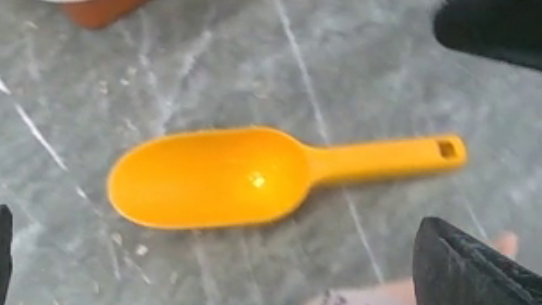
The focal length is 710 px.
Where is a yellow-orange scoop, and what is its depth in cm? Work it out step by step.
Location: (236, 176)
Edges: (108, 187), (465, 158)
Apparent size = sqrt((465 - 108)^2 + (187 - 158)^2) = 358 px
True size: about 23.0 cm
Distance from the camera = focal length * true size / apparent size = 710 * 23.0 / 358 = 45.6 cm
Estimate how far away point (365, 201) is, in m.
0.47
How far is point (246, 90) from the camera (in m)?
0.50
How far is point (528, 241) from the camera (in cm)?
46.1
